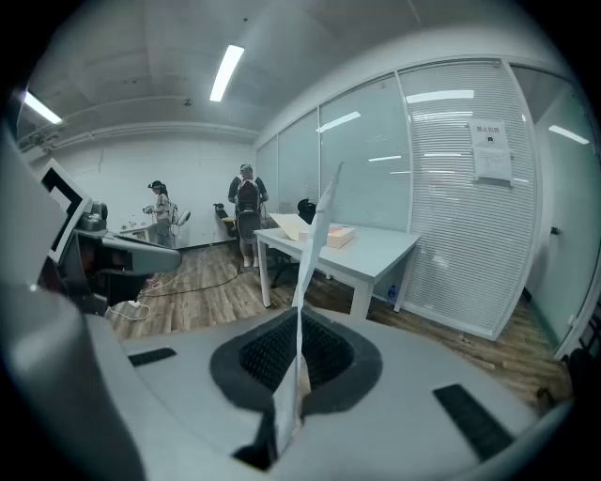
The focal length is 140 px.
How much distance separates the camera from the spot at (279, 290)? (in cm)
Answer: 157.5
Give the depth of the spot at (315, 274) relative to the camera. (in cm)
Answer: 194.6
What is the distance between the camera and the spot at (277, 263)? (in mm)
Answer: 1921
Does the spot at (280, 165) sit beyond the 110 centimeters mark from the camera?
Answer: yep
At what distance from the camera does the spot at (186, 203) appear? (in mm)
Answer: 2636
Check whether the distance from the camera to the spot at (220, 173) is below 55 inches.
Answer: nope
